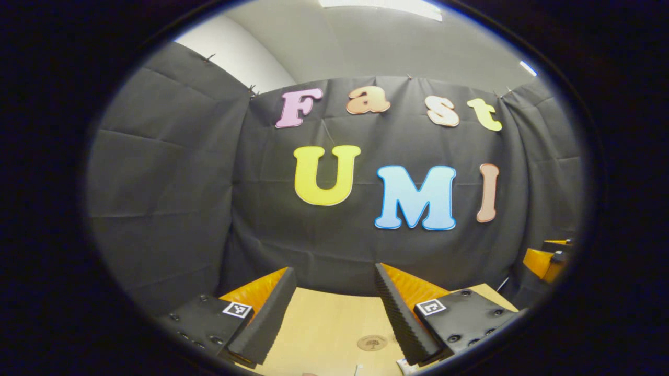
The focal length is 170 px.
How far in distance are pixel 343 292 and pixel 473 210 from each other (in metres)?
0.739

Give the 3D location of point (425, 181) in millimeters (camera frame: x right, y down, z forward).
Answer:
(390, -61, 645)

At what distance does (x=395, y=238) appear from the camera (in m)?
0.651

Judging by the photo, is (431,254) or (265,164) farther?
(265,164)

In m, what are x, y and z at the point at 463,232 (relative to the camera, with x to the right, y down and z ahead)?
(0.571, 0.193, 0.568)

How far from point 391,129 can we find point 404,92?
32.0cm

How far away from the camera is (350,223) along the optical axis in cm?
70.6

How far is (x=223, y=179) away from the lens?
0.830m

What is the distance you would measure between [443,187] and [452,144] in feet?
0.835

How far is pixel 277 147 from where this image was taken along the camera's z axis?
834 millimetres

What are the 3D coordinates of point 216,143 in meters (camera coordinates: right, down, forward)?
(-0.673, -0.322, 0.737)

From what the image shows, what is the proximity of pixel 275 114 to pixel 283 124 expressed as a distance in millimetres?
141

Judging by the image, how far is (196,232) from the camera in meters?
0.636

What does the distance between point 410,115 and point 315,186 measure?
2.011ft

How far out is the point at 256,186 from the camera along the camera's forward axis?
0.848 m

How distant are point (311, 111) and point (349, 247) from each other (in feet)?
2.674

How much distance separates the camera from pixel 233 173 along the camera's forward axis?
0.913 metres

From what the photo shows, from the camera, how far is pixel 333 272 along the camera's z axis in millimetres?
690

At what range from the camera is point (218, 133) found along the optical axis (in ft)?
2.421
